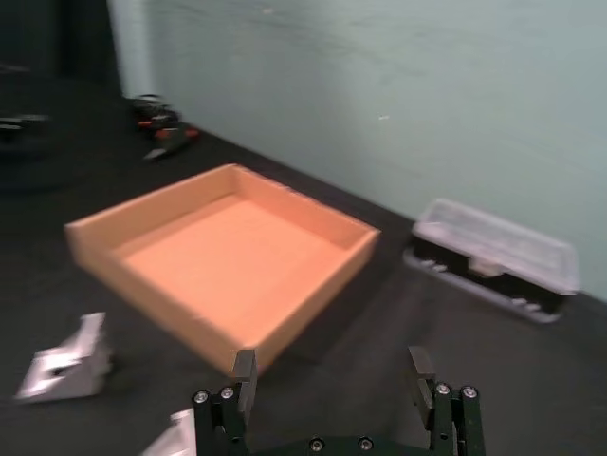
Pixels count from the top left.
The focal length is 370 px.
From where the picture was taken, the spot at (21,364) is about 0.248 metres away.
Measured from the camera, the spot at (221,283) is 0.338 metres away.
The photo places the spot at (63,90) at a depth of 0.701 metres.
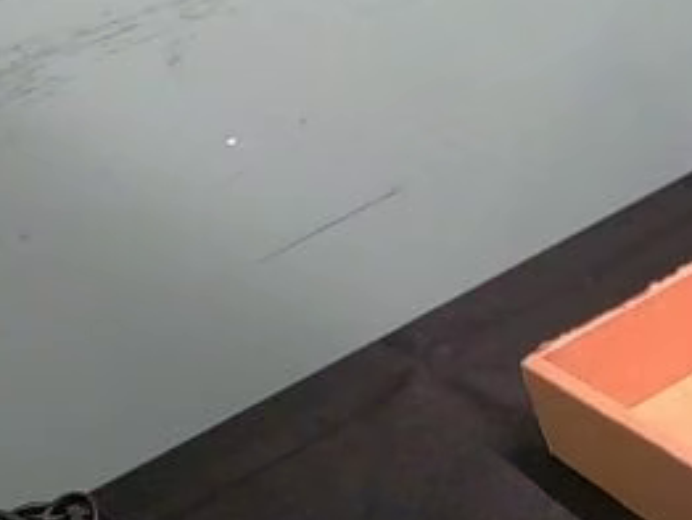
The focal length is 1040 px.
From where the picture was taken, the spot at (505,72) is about 0.796 metres away.
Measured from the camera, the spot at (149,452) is 0.762 metres away.
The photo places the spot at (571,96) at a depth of 0.825 metres.
